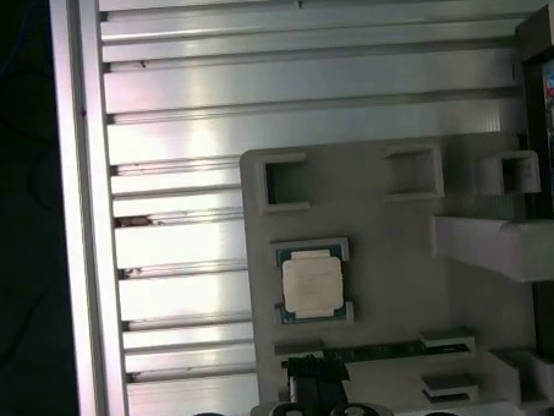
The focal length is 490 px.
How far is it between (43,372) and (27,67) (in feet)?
2.459

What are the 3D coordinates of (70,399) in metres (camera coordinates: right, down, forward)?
(-0.506, 0.469, 1.202)

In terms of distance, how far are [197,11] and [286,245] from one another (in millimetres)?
193

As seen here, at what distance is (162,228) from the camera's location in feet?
1.227

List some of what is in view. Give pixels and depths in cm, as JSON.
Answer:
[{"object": "thin dark strip", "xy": [385, 352], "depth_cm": 36.4}]

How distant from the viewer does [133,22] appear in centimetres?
37.0

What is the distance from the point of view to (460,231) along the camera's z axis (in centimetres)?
31.7

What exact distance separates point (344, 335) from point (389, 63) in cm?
21.3

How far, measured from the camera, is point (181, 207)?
0.374m

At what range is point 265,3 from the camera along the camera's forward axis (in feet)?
1.217

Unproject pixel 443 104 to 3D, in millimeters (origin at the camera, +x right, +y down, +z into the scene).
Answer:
(130, -81, 373)

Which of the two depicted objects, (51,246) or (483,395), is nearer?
(483,395)

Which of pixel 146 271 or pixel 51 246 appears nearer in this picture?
pixel 146 271

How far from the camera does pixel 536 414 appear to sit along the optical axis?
37.6 centimetres

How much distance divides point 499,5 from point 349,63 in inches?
5.10

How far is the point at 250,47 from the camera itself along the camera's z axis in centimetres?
37.2

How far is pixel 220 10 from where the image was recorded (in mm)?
371
